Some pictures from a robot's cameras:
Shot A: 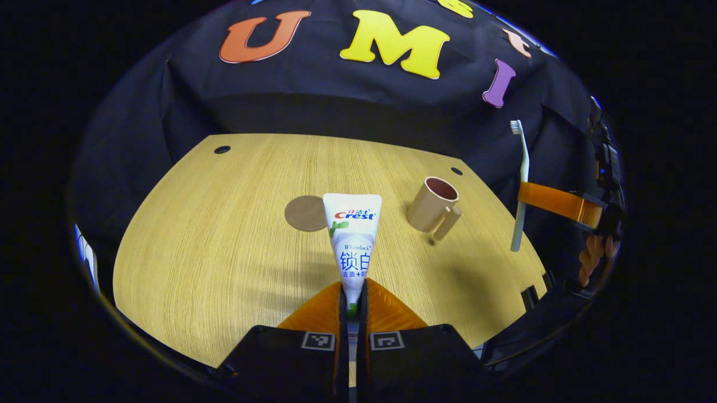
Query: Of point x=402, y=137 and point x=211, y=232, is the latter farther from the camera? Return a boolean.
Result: false
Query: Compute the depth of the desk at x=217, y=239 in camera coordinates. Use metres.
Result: 0.223
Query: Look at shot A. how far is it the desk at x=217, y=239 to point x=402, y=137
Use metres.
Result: 0.654
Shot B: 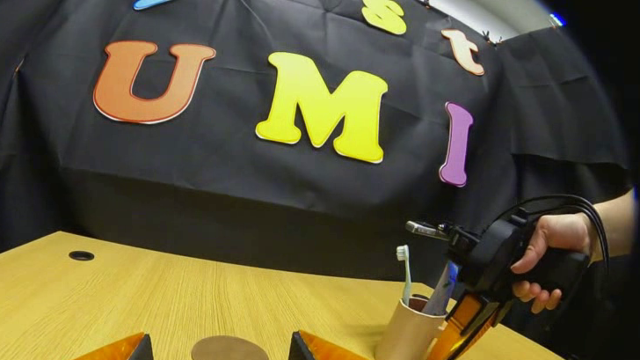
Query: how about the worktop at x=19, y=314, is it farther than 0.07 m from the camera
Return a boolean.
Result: true
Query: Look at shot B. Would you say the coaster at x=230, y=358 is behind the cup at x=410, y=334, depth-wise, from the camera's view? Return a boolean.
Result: false
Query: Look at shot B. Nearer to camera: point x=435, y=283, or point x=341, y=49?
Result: point x=341, y=49
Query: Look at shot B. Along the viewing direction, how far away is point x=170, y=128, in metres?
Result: 0.566
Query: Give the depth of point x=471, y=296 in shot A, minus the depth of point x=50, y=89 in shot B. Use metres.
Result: -0.182
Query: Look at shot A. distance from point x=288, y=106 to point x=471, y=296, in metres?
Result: 0.710
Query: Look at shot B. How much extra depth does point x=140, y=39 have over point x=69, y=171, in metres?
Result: 0.098
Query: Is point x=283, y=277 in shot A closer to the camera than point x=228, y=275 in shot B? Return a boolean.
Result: true
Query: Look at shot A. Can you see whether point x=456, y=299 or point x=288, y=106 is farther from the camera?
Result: point x=288, y=106
